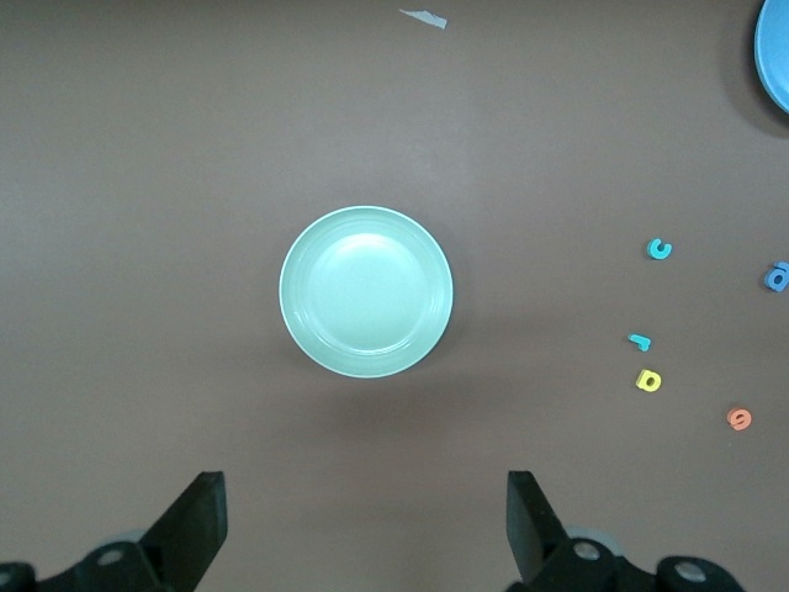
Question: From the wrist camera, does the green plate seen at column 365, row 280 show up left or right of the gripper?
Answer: Left!

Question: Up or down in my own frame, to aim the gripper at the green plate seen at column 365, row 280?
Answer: Shift up.

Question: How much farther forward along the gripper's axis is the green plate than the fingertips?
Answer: Looks like 40.3 centimetres.

